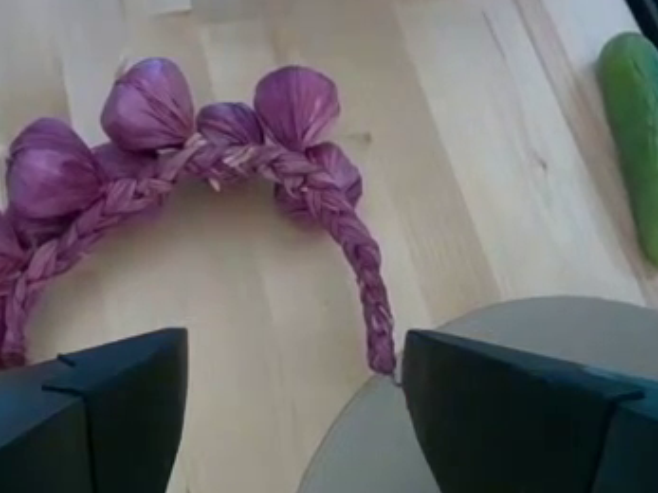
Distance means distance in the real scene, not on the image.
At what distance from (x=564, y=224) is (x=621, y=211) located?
4.4 cm

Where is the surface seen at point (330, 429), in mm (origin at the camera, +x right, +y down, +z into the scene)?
(0, 102, 342)

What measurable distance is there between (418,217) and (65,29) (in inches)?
10.44

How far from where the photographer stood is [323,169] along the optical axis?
335 millimetres

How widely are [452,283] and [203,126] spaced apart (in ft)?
0.584

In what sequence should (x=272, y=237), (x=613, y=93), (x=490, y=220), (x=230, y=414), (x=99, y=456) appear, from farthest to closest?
(x=613, y=93) → (x=490, y=220) → (x=272, y=237) → (x=230, y=414) → (x=99, y=456)

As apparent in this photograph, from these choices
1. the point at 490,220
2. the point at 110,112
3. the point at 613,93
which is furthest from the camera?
the point at 613,93

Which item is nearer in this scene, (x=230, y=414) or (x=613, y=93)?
(x=230, y=414)

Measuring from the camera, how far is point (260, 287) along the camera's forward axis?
362 mm

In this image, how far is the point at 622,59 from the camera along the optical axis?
453 mm

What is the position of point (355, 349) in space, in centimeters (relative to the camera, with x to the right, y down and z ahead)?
(1.4, 6.0, 36.2)

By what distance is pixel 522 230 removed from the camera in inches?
16.33

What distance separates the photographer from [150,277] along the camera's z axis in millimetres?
349

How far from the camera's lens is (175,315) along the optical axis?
34.5cm

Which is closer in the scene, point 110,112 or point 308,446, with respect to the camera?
point 110,112

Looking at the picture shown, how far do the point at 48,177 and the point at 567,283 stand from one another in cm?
31.5

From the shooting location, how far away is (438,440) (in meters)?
0.103

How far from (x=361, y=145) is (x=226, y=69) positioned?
0.341 ft

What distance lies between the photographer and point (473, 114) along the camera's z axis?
1.444ft

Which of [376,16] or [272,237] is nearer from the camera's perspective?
[272,237]

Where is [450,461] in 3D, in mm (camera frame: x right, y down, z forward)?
(19, 34, 99)

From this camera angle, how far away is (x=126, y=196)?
12.01 inches

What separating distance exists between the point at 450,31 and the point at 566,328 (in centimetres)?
22.5
